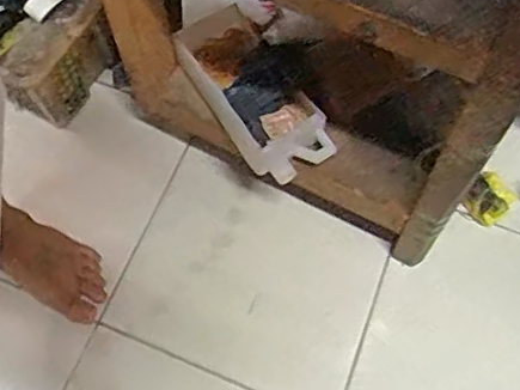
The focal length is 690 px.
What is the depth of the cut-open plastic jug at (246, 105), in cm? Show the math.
Edges: (192, 23), (296, 176)
Physical span ≈ 21.9 cm
Span in the image = √((296 - 192)² + (176 - 23)²) = 185 px
Depth = focal length × physical span / span in the image = 690 × 21.9 / 185 = 81.7 cm
